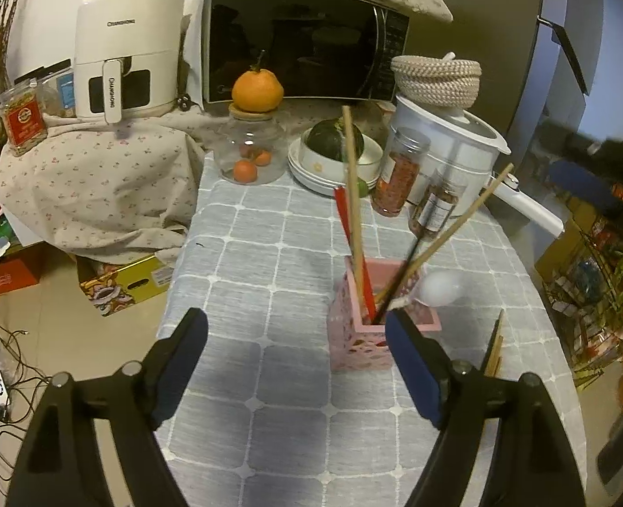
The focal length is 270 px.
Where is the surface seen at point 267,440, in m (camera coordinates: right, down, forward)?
(-0.037, 0.170, 0.204)

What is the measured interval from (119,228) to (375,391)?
1.803 feet

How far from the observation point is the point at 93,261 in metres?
0.505

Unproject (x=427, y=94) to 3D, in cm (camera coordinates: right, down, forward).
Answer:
(19.8, -26.0, 37.0)

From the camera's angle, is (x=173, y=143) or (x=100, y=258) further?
(x=100, y=258)

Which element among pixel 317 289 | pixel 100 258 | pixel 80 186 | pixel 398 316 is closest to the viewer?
pixel 398 316

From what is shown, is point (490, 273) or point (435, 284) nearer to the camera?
point (435, 284)

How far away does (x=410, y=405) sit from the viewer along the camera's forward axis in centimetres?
24.4

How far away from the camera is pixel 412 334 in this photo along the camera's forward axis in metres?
0.093

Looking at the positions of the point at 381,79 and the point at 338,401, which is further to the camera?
the point at 381,79

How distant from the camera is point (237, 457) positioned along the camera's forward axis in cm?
18.6

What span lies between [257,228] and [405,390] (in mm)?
288

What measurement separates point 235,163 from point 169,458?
435 mm

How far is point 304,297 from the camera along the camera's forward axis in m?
0.319

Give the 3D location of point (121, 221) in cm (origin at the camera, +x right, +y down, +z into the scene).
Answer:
(-38.8, -6.3, 45.7)

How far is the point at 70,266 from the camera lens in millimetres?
595

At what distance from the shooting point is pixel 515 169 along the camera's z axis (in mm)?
507

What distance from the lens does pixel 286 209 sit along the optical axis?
42.5 centimetres

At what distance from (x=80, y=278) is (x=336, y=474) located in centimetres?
62.1

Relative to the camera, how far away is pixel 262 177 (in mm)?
463

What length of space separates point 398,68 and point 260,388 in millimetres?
507

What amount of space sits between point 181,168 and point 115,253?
25.8 centimetres

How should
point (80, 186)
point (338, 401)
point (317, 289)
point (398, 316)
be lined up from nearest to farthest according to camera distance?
point (398, 316), point (338, 401), point (317, 289), point (80, 186)
